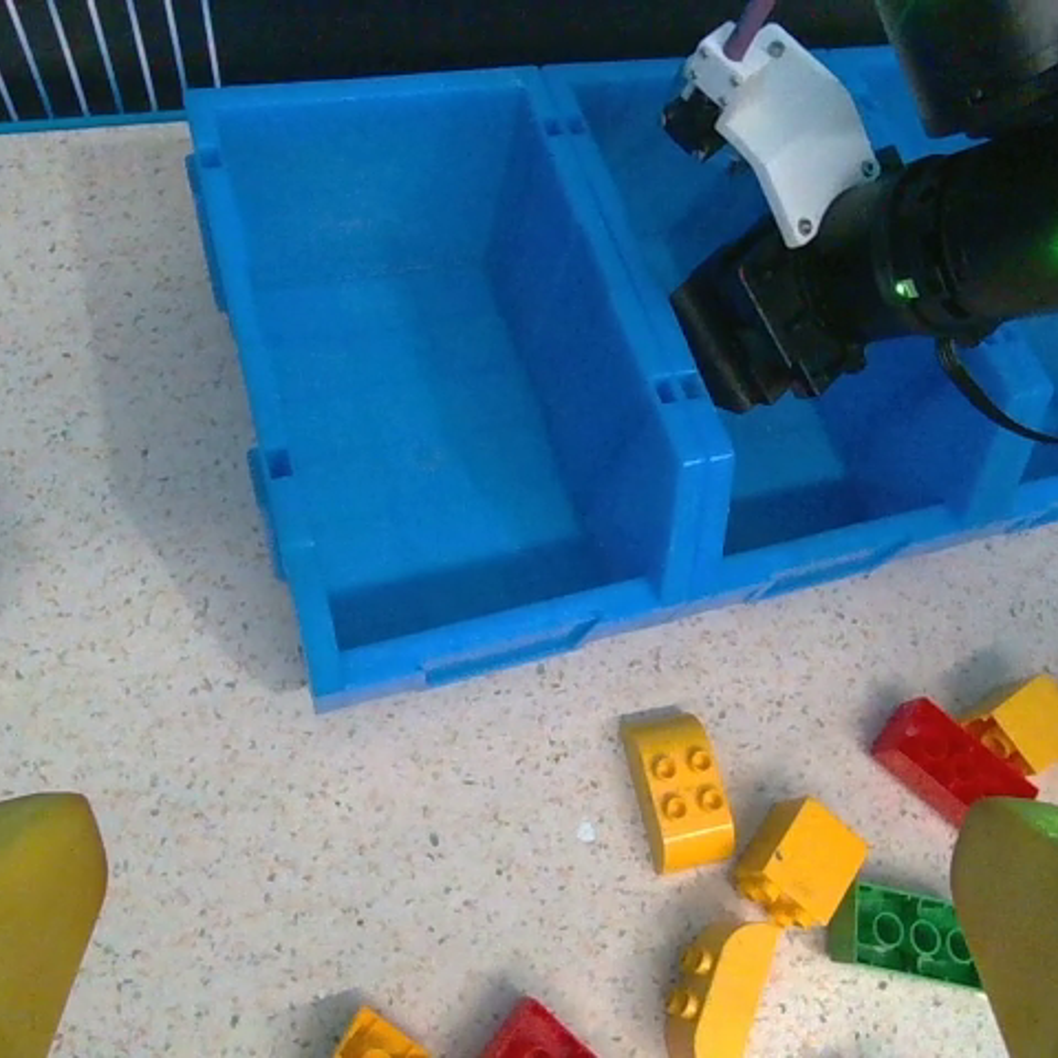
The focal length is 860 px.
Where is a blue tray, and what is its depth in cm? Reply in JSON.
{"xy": [503, 479], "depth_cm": 41.6}
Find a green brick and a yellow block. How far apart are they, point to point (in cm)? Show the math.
Green brick: at (900, 931), depth ≈ 34.4 cm
Yellow block: at (679, 792), depth ≈ 35.3 cm
Difference across the image ≈ 10.4 cm
Depth difference = 35.3 − 34.4 = 0.9 cm
Distance = √(difference across the image² + depth difference²) = √(10.4² + 0.9²) = 10.4 cm
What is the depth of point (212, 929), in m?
0.321
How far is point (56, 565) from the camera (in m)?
0.366
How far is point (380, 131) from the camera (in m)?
0.370
